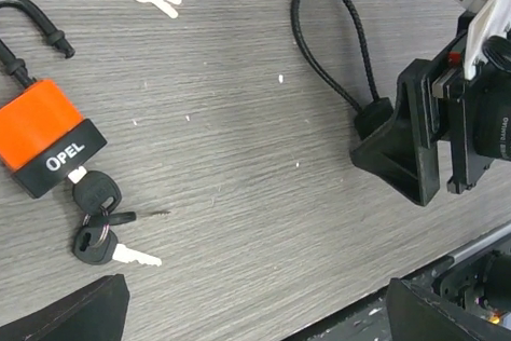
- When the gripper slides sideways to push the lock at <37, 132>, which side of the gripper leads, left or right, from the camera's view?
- left
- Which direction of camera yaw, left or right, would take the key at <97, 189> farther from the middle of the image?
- right
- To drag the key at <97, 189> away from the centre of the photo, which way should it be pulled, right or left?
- left
